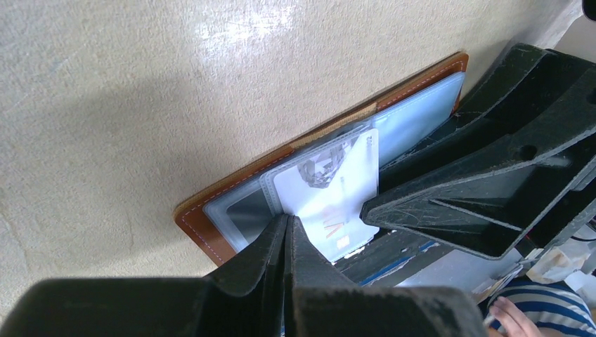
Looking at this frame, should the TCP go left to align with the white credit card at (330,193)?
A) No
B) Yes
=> A
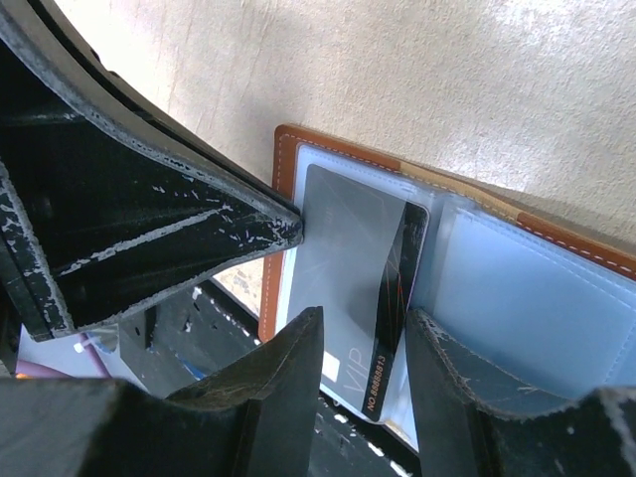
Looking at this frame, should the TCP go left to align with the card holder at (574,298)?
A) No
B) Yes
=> A
